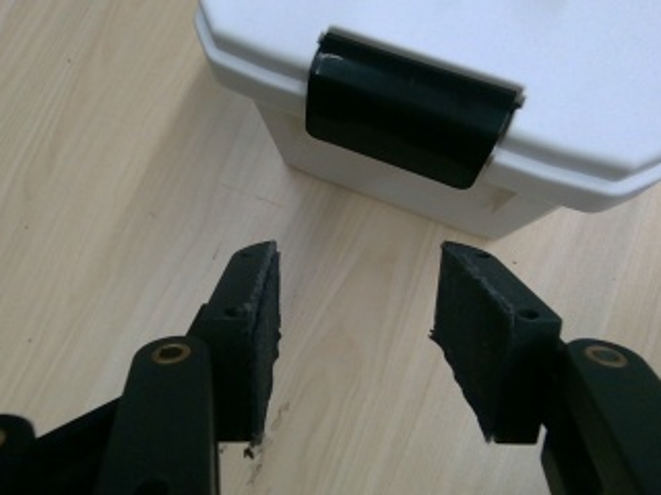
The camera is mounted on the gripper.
If the arms must not cross, with one working from the image's left and the other from its right, which object goes to the left arm, the white lid at pixel [604, 58] or the black latch at pixel [418, 116]?
[A] the white lid
[B] the black latch
[B] the black latch
Suppose the image were accidentally flipped horizontally. Would the white lid at pixel [604, 58] then show up to the right or left of the black latch at pixel [418, 116]?
[A] right
[B] left
[B] left
